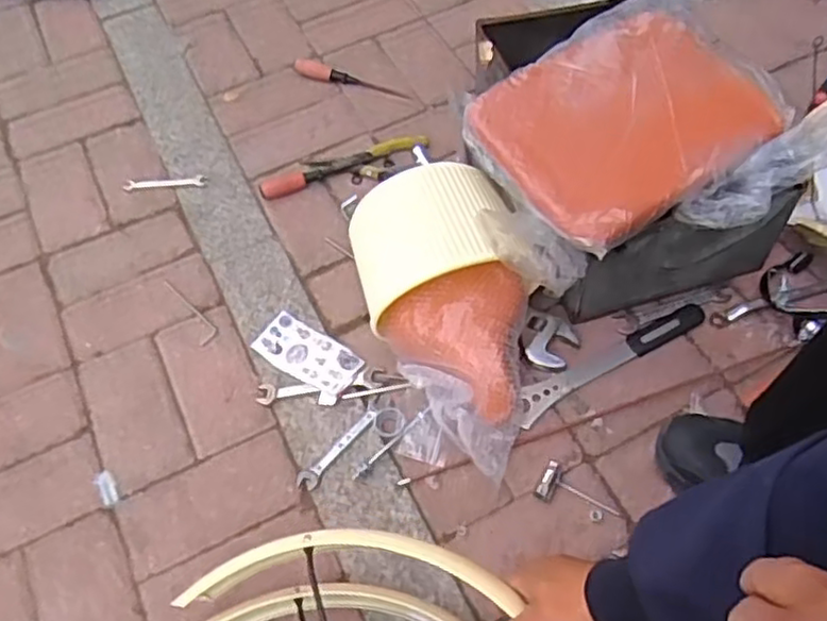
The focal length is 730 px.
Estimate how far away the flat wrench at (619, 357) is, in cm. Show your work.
Opposite edges: (522, 412), (698, 305)
True size across the line of sight ~ 25.6 cm
Size in pixels = sqrt((698 - 522)**2 + (412 - 305)**2) = 206 px
Depth = focal length * true size / size in pixels = 730 * 25.6 / 206 = 90.7 cm
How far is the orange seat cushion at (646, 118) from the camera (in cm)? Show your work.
Opposite edges: (512, 194), (721, 52)
True size across the line of sight ~ 29.5 cm
Size in pixels = sqrt((721 - 512)**2 + (194 - 52)**2) = 253 px
Depth = focal length * true size / size in pixels = 730 * 29.5 / 253 = 85.1 cm
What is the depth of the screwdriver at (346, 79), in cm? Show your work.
Opposite edges: (295, 60), (409, 99)
True size across the line of sight ~ 19.6 cm
Size in pixels = sqrt((409 - 295)**2 + (99 - 60)**2) = 120 px
Depth = focal length * true size / size in pixels = 730 * 19.6 / 120 = 119.2 cm
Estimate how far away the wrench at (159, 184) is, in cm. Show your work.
Opposite edges: (123, 186), (207, 181)
True size across the line of sight ~ 12.6 cm
Size in pixels = sqrt((207 - 123)**2 + (186 - 181)**2) = 84 px
Depth = focal length * true size / size in pixels = 730 * 12.6 / 84 = 109.5 cm
